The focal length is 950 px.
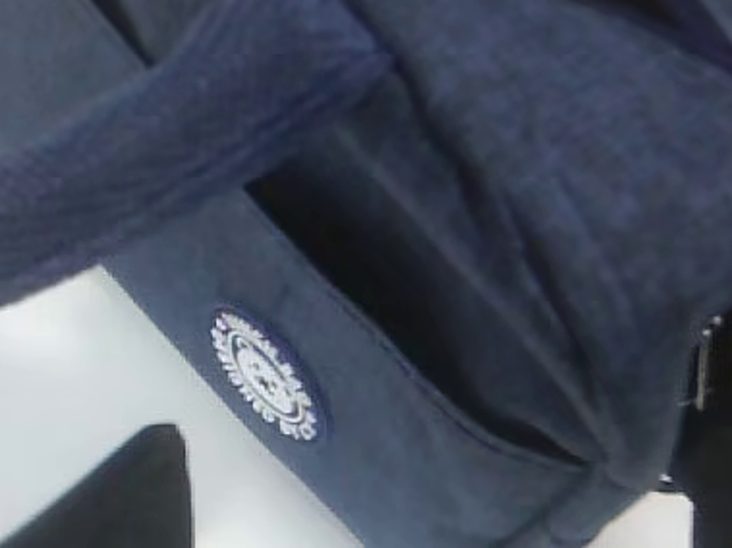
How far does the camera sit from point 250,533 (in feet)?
0.780

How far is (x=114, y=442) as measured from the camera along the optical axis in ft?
0.815

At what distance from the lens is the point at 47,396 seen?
0.833ft

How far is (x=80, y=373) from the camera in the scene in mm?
257

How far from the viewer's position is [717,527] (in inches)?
4.24

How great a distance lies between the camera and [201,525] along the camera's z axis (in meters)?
0.238
